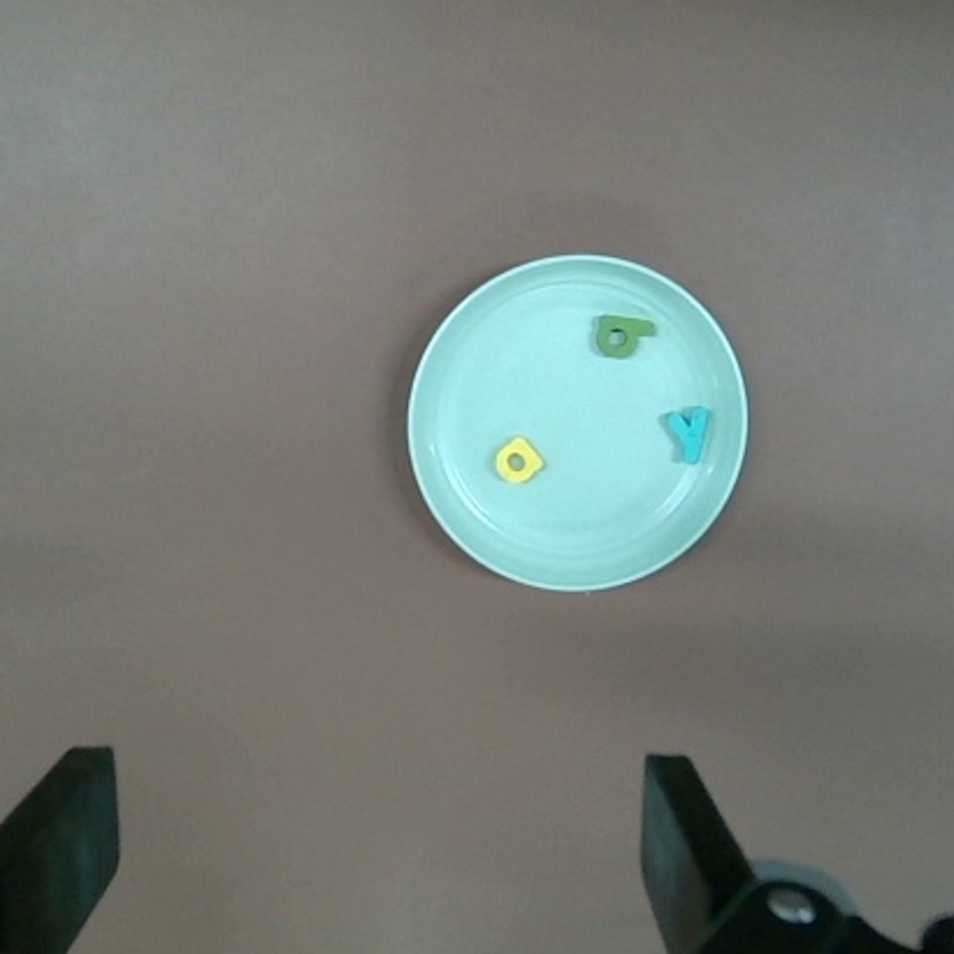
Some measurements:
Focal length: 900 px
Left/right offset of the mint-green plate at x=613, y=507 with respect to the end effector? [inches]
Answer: 4.6 right
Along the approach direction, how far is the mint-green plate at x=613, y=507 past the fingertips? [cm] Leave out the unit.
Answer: 38.8
